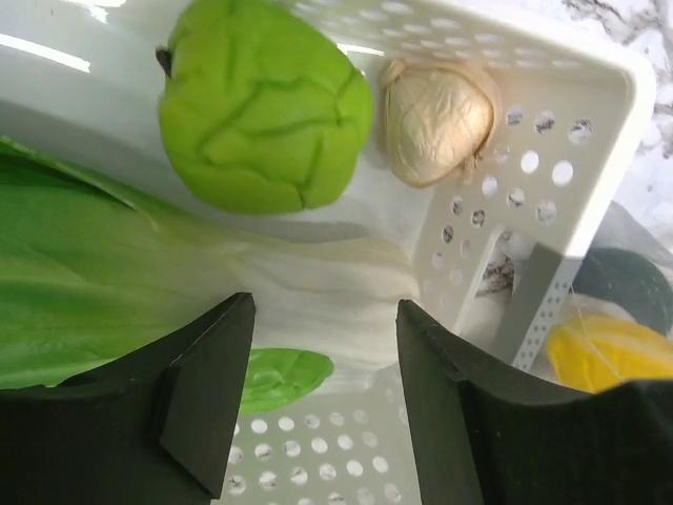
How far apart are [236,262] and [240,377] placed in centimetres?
4.0

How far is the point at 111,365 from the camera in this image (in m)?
0.08

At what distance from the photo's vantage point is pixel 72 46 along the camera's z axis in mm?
141

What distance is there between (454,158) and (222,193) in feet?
0.29

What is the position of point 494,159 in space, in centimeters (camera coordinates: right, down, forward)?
(6.4, -4.0, 16.9)

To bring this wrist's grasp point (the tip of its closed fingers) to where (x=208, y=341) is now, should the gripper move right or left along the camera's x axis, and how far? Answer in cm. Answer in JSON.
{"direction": "left", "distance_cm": 2.6}

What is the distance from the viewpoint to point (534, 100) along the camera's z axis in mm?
150

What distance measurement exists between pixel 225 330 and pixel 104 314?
4.5 cm

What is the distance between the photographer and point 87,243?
0.13m

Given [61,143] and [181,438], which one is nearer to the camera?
[181,438]

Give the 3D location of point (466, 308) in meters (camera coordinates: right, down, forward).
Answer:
(0.059, 0.024, 0.190)

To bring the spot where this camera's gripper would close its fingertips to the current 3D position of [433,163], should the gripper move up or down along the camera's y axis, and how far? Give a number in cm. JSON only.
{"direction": "up", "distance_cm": 5.4}

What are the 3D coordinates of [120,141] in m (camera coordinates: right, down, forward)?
(-0.085, -0.045, 0.158)

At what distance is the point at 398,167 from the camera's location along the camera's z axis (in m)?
0.16

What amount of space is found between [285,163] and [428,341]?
0.06 m

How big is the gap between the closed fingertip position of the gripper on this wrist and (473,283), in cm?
7.5

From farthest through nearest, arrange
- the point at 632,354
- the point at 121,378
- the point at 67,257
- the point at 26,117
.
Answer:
1. the point at 632,354
2. the point at 26,117
3. the point at 67,257
4. the point at 121,378

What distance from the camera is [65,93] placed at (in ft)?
0.48

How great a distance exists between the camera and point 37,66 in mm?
140

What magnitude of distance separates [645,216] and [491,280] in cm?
12.2

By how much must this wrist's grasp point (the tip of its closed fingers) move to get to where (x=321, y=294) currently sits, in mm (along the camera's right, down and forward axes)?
(-1, -5, 10)

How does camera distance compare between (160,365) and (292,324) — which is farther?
(292,324)

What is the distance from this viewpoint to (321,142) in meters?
0.11

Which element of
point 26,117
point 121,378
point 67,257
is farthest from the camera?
point 26,117

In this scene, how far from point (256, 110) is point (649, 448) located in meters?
0.10

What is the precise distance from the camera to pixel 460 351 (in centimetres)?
9.3

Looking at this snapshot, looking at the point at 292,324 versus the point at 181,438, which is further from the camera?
the point at 292,324
